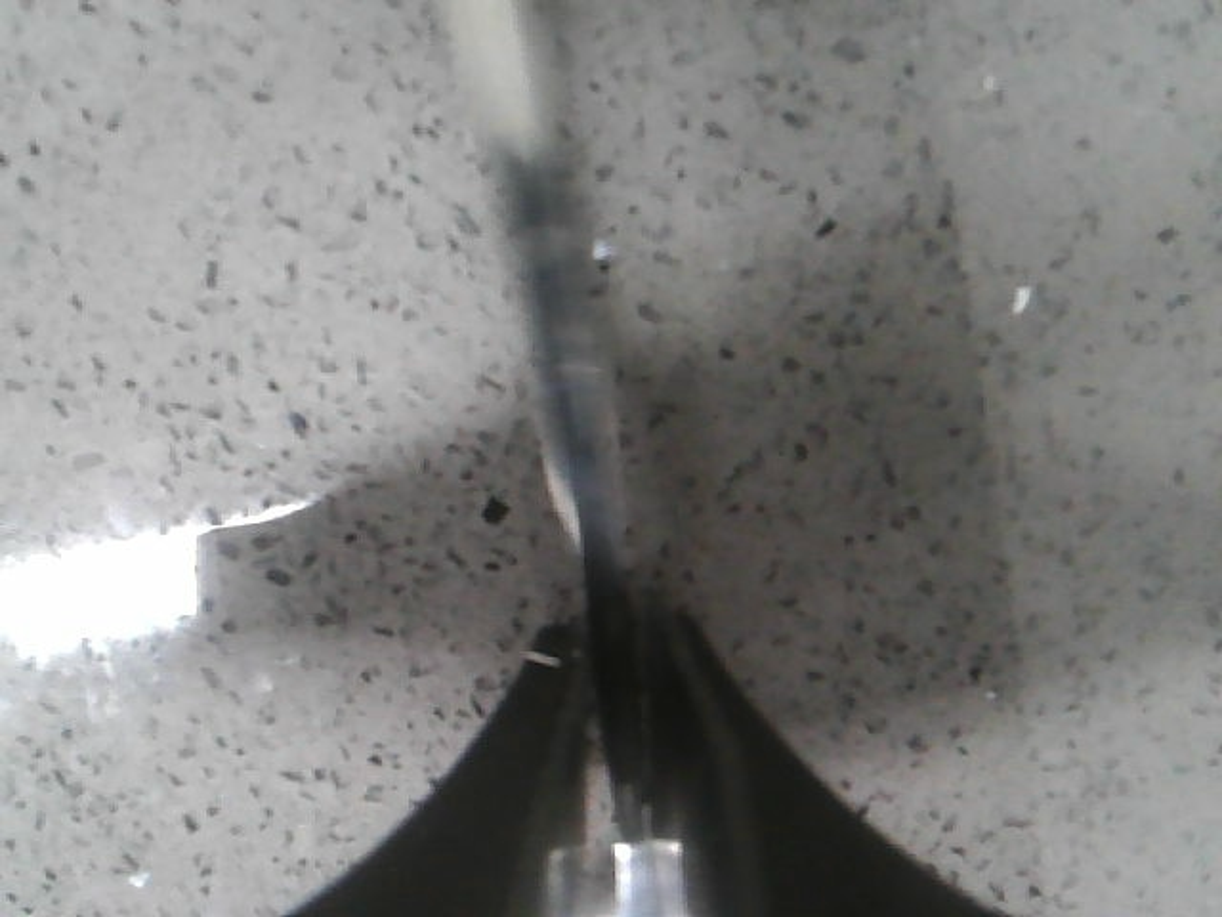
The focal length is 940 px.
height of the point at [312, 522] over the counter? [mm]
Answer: 0 mm.
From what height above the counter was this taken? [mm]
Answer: 121 mm.
